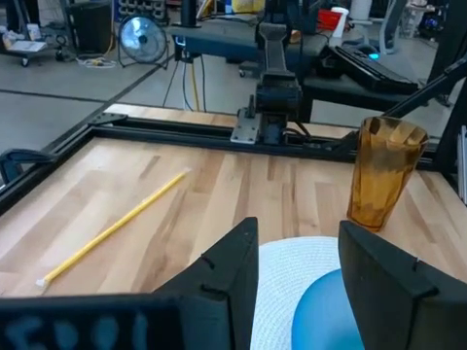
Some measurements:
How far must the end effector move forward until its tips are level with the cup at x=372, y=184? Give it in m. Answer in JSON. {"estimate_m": 0.317}
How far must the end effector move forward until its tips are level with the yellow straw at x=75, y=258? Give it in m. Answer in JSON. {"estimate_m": 0.226}
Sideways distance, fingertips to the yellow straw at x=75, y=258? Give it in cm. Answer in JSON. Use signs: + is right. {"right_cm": -25.2}
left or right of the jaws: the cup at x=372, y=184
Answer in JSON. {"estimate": "right"}
